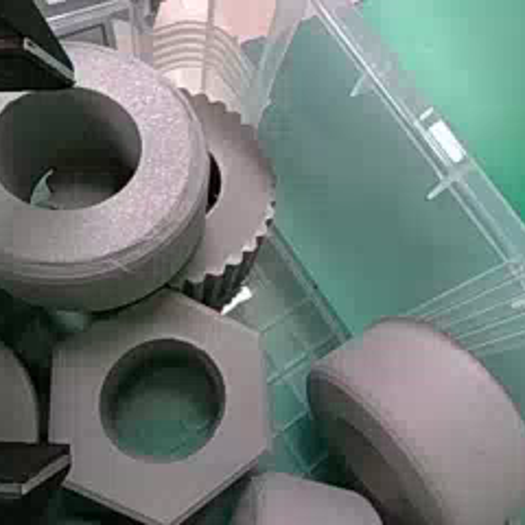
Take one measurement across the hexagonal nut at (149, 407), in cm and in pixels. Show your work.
Physical span ≈ 8.5 cm
Endpoints: (51, 407), (267, 407)
Span in pixels = 267 - 51 = 216 px
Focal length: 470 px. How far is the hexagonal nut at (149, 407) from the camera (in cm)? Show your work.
Depth = focal length × physical span / span in pixels = 470 × 8.5 / 216 = 18.5 cm
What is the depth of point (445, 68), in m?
0.385
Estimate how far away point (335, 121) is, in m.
0.193
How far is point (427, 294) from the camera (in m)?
0.199
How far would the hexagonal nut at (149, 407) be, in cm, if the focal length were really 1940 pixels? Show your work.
Depth = focal length × physical span / span in pixels = 1940 × 8.5 / 216 = 76.3 cm
